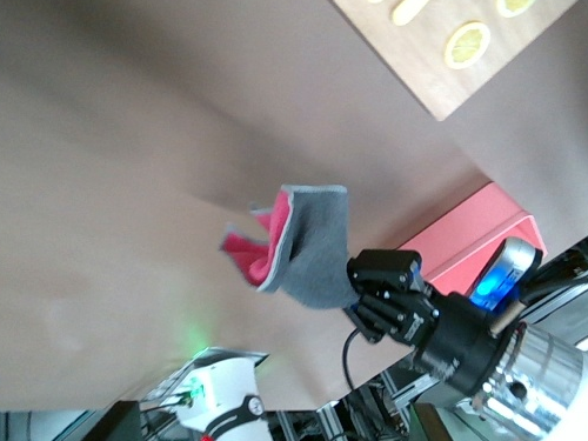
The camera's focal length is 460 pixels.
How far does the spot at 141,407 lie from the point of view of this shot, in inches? 39.2 inches or so.
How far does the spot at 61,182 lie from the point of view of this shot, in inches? 20.3 inches or so.
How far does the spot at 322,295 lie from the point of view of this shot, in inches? 17.4 inches or so.
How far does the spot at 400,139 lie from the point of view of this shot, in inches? 26.6 inches or so.
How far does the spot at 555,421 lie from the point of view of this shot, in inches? 14.6 inches or so.
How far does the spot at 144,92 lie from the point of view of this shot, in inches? 18.6 inches or so.
